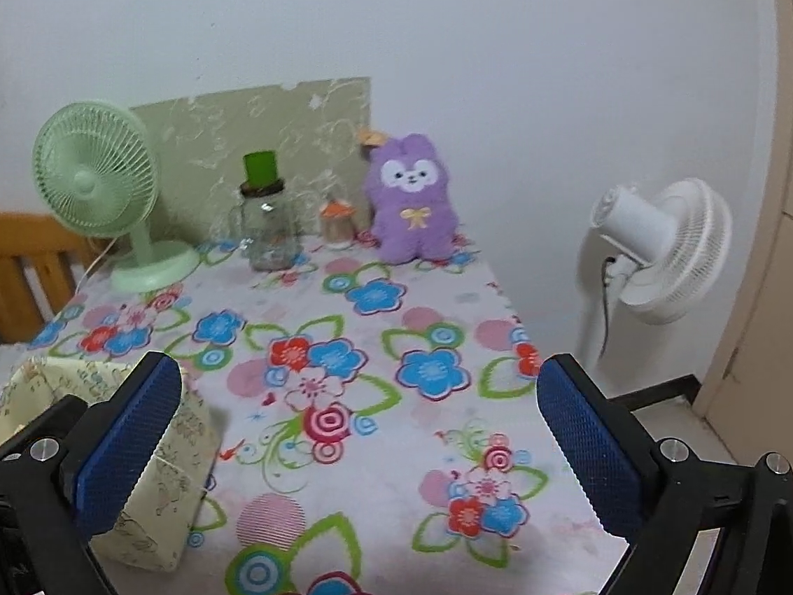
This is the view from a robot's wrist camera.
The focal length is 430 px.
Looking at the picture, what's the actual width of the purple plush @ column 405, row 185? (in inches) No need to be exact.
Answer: 5 inches
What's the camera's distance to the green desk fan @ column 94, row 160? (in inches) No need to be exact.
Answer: 21 inches
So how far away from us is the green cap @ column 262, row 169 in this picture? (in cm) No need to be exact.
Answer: 64 centimetres
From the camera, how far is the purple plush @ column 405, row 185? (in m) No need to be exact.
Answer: 0.68 metres
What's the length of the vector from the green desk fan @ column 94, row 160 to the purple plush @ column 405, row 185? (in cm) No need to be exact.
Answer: 48 centimetres
